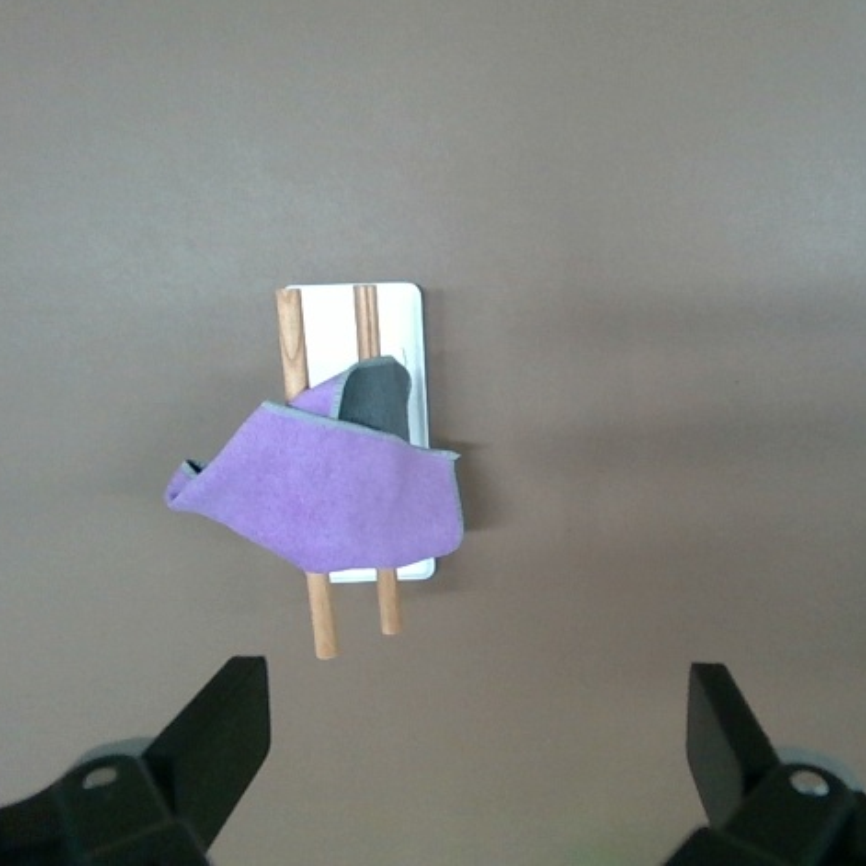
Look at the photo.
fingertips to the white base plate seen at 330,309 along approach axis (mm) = 395
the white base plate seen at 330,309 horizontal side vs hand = left
